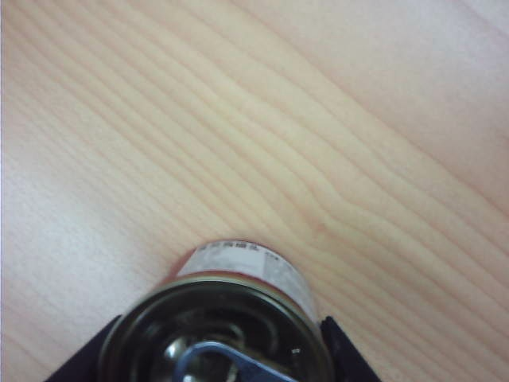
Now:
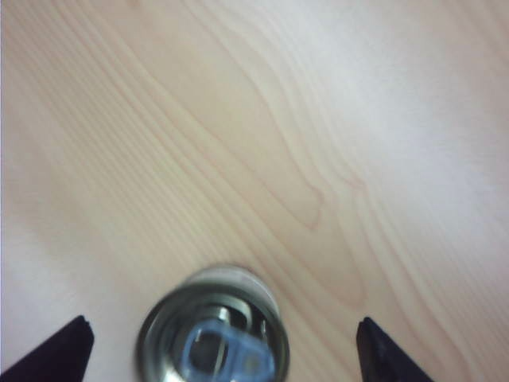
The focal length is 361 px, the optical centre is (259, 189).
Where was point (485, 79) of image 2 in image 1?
out of view
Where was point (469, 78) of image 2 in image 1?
out of view
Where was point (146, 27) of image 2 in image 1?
out of view
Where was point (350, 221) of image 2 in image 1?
out of view
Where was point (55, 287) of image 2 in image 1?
out of view
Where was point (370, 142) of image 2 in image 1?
out of view
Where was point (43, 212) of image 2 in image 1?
out of view
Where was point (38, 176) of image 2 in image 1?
out of view
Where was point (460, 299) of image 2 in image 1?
out of view
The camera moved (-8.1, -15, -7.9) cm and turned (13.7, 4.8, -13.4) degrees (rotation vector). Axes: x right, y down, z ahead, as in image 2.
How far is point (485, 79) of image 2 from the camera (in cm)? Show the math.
Match in image 1: out of view, so can't triangulate
Depth ≈ 22.1 cm
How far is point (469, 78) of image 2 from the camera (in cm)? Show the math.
Match in image 1: out of view, so can't triangulate
Depth ≈ 22.1 cm
